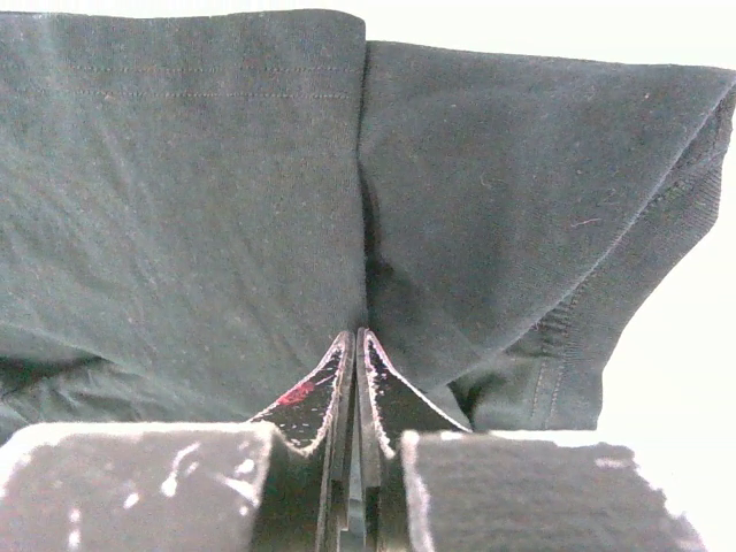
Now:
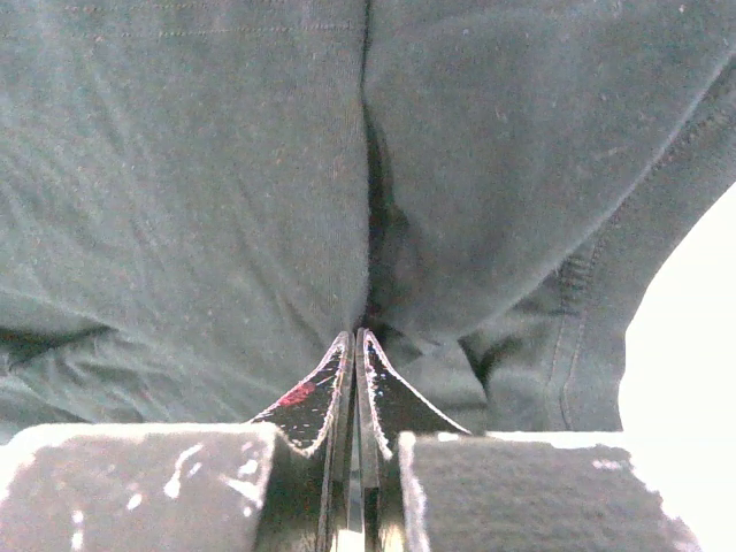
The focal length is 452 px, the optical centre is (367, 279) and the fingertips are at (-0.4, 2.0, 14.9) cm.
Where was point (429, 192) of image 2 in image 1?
[418, 247]
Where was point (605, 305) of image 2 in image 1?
[583, 347]
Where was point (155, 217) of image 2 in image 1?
[155, 258]
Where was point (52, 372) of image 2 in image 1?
[45, 400]
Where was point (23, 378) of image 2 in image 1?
[15, 407]
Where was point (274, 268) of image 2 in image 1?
[271, 309]
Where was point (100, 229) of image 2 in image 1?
[99, 267]
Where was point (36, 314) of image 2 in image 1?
[30, 345]
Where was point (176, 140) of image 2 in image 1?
[179, 189]
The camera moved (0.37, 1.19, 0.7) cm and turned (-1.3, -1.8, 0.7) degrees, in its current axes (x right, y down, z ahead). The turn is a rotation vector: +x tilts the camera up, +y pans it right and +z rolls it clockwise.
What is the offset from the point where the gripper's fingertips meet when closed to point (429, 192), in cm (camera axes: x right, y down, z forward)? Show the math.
Same point in image 1: (418, 247)
Lens distortion: small
Corrected for the turn = (418, 247) rotated by (1.3, 1.8, -0.7) degrees = (432, 236)
Shift in y = 236 - 192 = 44 px
Pixels from centre = 236 - 279 = -43 px
Depth = (focal length · move down - pixels from centre · move ahead) / shift = (452 · 1.19 - (-43) · 0.7) / 44 = (537.88 - (-30.1)) / 44 = 567.98 / 44 = 12.9 cm
Right of the camera = (x - centre x) · depth / focal length = (429 - 367) · 12.9 / 452 = 1.8 cm
Down from the camera = (y - centre y) · depth / focal length = (192 - 279) · 12.9 / 452 = -2.5 cm
Offset = (right, down, depth) - fingertips = (1.8, -2.5, 12.9) - (-0.4, 2.0, 14.9) = (2.2, -4.5, -2.0) cm
Is that point where the fingertips would close? no
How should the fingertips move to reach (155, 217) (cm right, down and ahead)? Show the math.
Same point in image 1: (155, 258)
Lens distortion: small
Corrected for the turn = (155, 258) rotated by (1.3, 1.8, -0.7) degrees = (172, 251)
Shift in y = 251 - 217 = 34 px
Pixels from centre = 251 - 279 = -28 px
Depth = (focal length · move down - pixels from centre · move ahead) / shift = (452 · 1.19 - (-28) · 0.7) / 34 = (537.88 - (-19.6)) / 34 = 557.48 / 34 = 16.4 cm
Right of the camera = (x - centre x) · depth / focal length = (155 - 367) · 16.4 / 452 = -7.7 cm
Down from the camera = (y - centre y) · depth / focal length = (217 - 279) · 16.4 / 452 = -2.2 cm
Offset = (right, down, depth) - fingertips = (-7.7, -2.2, 16.4) - (-0.4, 2.0, 14.9) = (-7.3, -4.2, 1.5) cm
Is that point where the fingertips would close? no
